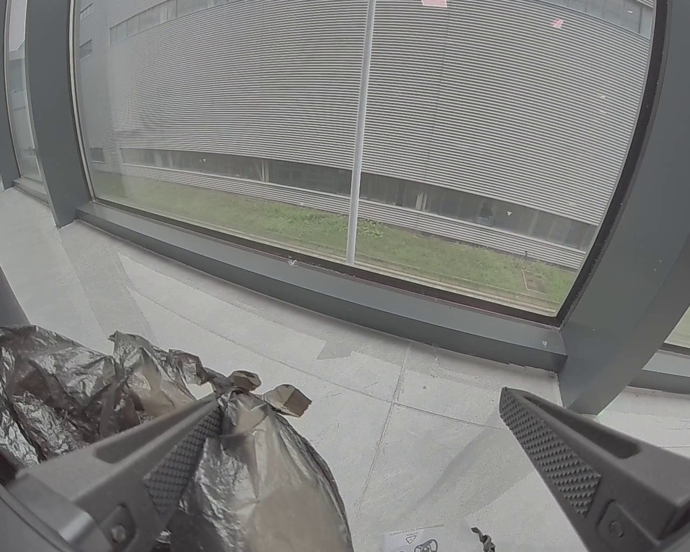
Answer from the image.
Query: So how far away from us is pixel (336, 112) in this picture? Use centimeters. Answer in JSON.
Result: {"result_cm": 39.4}
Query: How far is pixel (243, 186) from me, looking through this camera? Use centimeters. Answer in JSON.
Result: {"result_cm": 53.2}
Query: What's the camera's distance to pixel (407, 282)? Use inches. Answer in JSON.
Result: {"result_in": 19.5}
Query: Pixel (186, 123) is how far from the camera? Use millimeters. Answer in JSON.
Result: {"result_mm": 504}
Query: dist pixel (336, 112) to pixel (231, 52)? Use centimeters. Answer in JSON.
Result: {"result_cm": 23.8}
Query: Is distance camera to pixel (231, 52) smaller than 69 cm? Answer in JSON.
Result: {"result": true}
